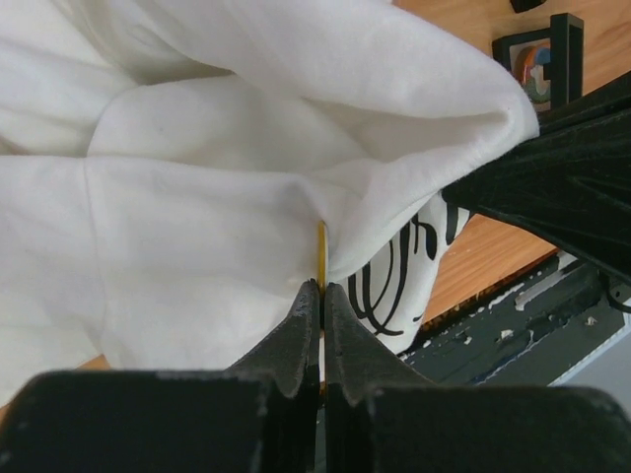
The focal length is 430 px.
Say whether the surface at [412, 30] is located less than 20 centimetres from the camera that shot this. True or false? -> True.
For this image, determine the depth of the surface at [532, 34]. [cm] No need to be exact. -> It's about 31 centimetres away.
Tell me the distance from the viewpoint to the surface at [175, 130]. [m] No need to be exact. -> Maybe 0.18 metres.
